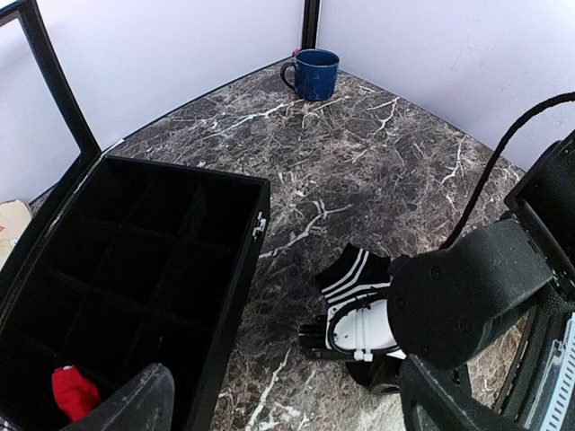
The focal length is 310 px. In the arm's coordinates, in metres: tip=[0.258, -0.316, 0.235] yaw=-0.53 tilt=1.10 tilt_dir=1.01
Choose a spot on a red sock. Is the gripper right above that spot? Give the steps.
Red sock: at (76, 395)
Spot straight below the gripper: (274, 412)
Error right in the picture ≈ -0.191 m
Error up in the picture ≈ -0.012 m (measured in the arm's xy plane; from this camera angle, the point appears above the landing spot)
Picture right, in the arm's axes = (cos(yaw), sin(yaw)) = (cos(-0.53), sin(-0.53)) = (0.863, -0.506)
Picture up, in the arm's axes = (-sin(yaw), cos(yaw)) = (0.506, 0.863)
Move = error right * picture right + error up * picture up = -0.191 * (0.863, -0.506) + (-0.012) * (0.506, 0.863) = (-0.171, 0.086) m
Goal = tip + move = (0.258, -0.316) + (-0.171, 0.086) = (0.087, -0.230) m
Length of the move = sqrt((-0.171)^2 + 0.086^2) = 0.191 m
Lined up (within 0.02 m)? 0.191 >= 0.02, so no
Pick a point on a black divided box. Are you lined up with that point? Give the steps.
Black divided box: at (127, 277)
Spot straight below the gripper: (274, 412)
Error right in the picture ≈ -0.172 m
Error up in the picture ≈ 0.133 m
Picture right, in the arm's axes = (cos(yaw), sin(yaw)) = (cos(-0.53), sin(-0.53)) = (0.863, -0.506)
Picture up, in the arm's axes = (-sin(yaw), cos(yaw)) = (0.506, 0.863)
Move = error right * picture right + error up * picture up = -0.172 * (0.863, -0.506) + 0.133 * (0.506, 0.863) = (-0.081, 0.202) m
Goal = tip + move = (0.258, -0.316) + (-0.081, 0.202) = (0.177, -0.114) m
Length of the move = sqrt((-0.081)^2 + 0.202^2) = 0.218 m
Lined up (within 0.02 m)? 0.218 >= 0.02, so no
